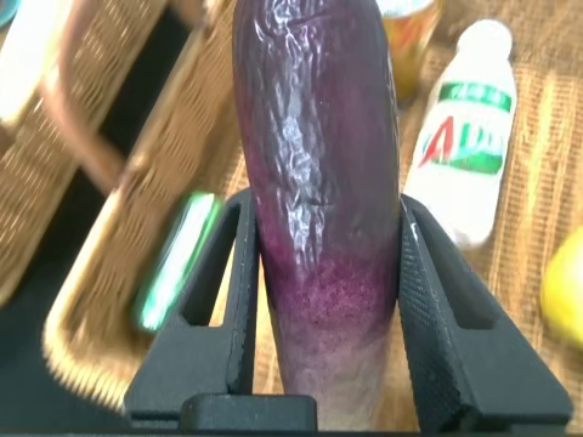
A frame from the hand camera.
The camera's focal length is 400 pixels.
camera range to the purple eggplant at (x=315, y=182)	8.5 centimetres
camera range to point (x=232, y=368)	6.8 centimetres
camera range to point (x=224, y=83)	26.3 centimetres
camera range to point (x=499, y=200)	25.7 centimetres
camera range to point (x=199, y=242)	22.9 centimetres
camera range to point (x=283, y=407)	6.3 centimetres
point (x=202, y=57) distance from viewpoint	22.9 centimetres
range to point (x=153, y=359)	6.9 centimetres
